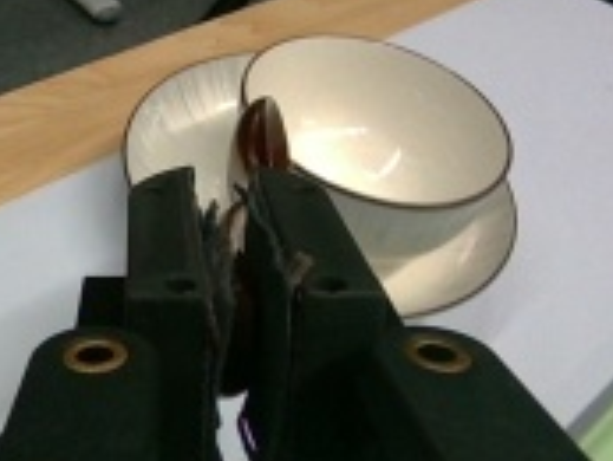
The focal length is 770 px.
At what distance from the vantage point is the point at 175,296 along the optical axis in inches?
3.11

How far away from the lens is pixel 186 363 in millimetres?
80

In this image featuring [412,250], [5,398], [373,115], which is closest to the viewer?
[5,398]

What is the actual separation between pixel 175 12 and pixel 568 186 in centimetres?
139.2

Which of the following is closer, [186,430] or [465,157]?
[186,430]

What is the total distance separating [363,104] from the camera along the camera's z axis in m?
0.371

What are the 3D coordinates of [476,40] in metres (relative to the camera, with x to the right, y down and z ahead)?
(0.109, -0.126, 0.541)

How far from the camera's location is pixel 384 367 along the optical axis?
0.075 m

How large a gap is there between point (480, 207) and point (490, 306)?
7.3 cm

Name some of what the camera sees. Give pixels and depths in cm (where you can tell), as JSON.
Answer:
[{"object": "spoon", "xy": [263, 132]}, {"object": "bowl", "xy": [380, 140], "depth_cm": 37.1}]

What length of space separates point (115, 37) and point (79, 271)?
53.32 inches

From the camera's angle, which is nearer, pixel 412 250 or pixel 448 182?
pixel 412 250

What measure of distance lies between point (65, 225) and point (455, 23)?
1.080 ft

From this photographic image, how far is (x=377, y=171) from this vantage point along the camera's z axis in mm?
365

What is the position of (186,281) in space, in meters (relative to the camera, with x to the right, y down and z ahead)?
(-0.013, 0.006, 0.083)

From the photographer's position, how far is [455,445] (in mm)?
65

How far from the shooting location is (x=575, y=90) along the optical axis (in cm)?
52.2

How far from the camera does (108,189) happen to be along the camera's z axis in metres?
0.364
